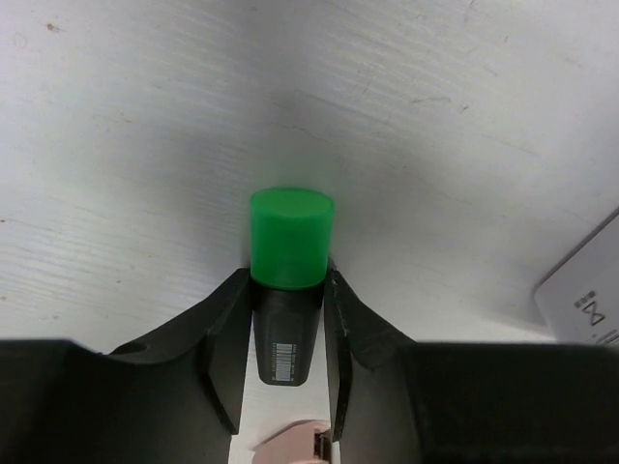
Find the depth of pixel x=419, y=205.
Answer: Roughly 5.0 in.
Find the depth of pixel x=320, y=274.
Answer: Roughly 5.2 in.
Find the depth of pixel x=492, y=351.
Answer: Roughly 1.3 in.
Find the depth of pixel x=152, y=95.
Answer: Roughly 4.2 in.
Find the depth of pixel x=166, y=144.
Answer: Roughly 4.6 in.
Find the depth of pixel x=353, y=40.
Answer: Roughly 3.8 in.
